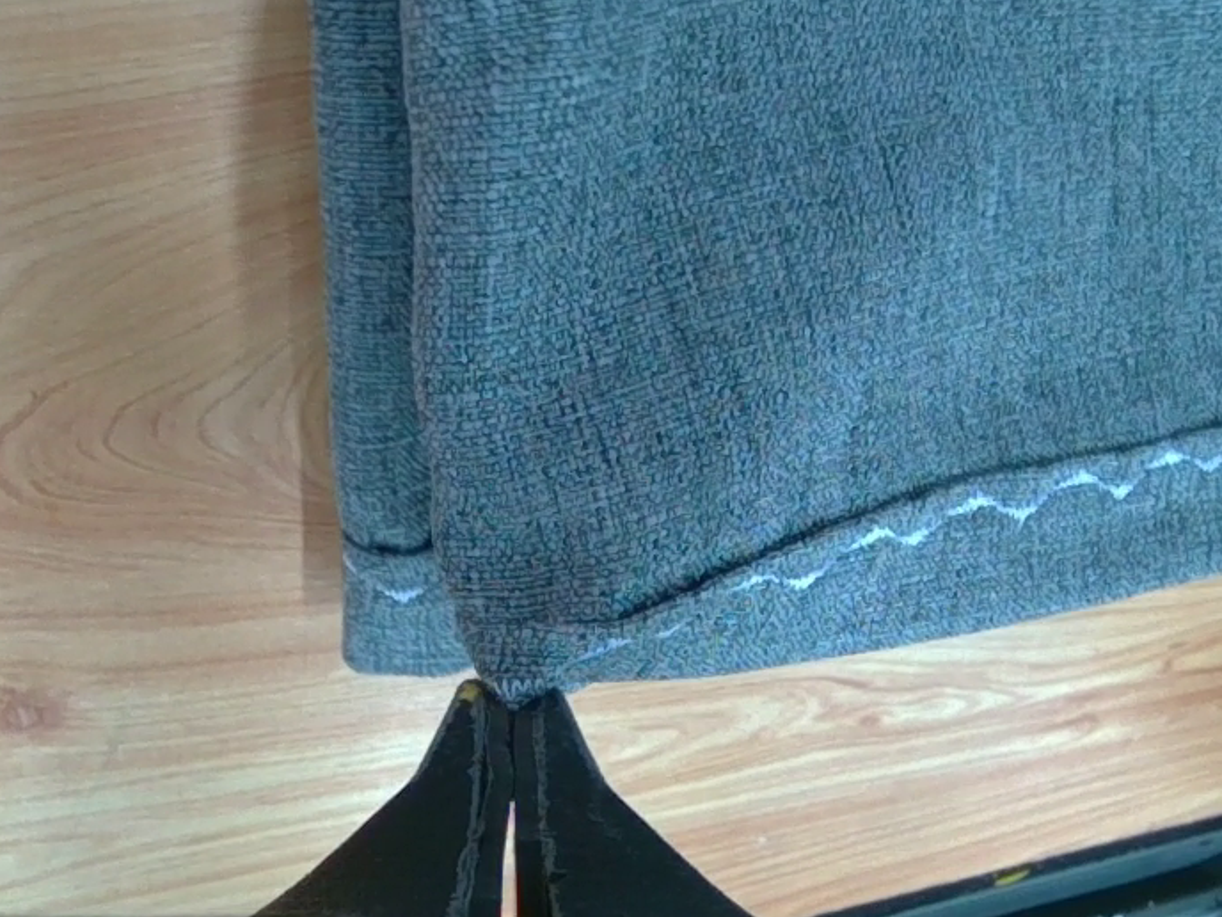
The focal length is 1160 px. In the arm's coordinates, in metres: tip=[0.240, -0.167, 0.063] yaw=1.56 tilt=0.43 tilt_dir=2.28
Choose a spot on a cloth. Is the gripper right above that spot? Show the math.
Cloth: at (965, 272)
Spot straight below the gripper: (439, 562)
Gap right in the image ≈ 0.085 m
Gap up in the image ≈ 0.038 m
Image right, in the arm's axes = (cos(yaw), sin(yaw)) = (cos(1.56), sin(1.56)) = (0.011, 1.000)
Image up, in the arm's axes = (-sin(yaw), cos(yaw)) = (-1.000, 0.011)
Move = gap right × image right + gap up × image up = 0.085 × (0.011, 1.000) + 0.038 × (-1.000, 0.011) = (-0.037, 0.085) m
Goal = tip + move = (0.240, -0.167) + (-0.037, 0.085) = (0.203, -0.082) m
Distance to move = √((-0.037)² + 0.085²) = 0.093 m
Lined up (within 0.02 m)? 0.093 ≥ 0.02, so no
